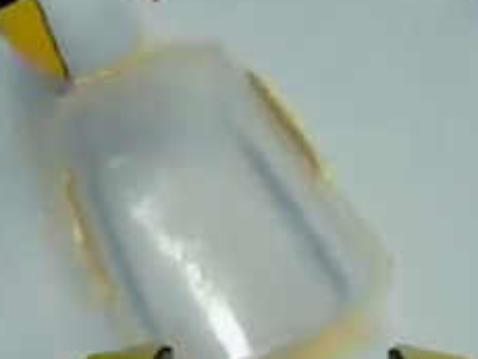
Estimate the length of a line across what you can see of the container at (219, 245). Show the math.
Physical size ≈ 15.9 cm
Opposite edges: (98, 294), (313, 147)
Size in pixels = √((313 − 98)² + (294 − 147)²) = 260 px
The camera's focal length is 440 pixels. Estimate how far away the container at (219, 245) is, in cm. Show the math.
Distance = focal length × physical size / size in pixels = 440 × 15.9 / 260 = 26.9 cm
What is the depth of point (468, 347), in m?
0.21
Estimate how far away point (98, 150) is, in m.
0.28
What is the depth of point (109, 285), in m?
0.23
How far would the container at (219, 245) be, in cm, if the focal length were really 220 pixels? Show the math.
Distance = focal length × physical size / size in pixels = 220 × 15.9 / 260 = 13.5 cm
